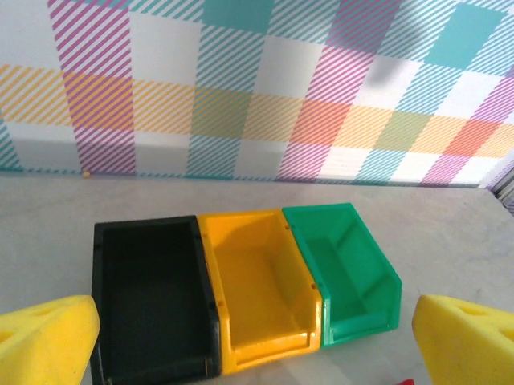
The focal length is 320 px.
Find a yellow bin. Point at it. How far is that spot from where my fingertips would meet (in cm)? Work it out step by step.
Where the fingertips would meet: pixel (255, 312), depth ≈ 9.3 cm
Yellow bin: pixel (268, 298), depth ≈ 43.2 cm
Forward = object depth − fingertip depth = 43.2 − 9.3 = 33.9 cm
Right of the fingertips ≈ 2.1 cm
Down from the fingertips ≈ 10.9 cm
Distance = √(forward² + right² + down²) = √(33.9² + 2.1² + 10.9²) = 35.7 cm
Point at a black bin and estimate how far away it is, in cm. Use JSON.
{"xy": [152, 292], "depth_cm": 40.2}
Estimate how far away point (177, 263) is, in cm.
43.7
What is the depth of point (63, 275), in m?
0.394
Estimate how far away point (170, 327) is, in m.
0.377
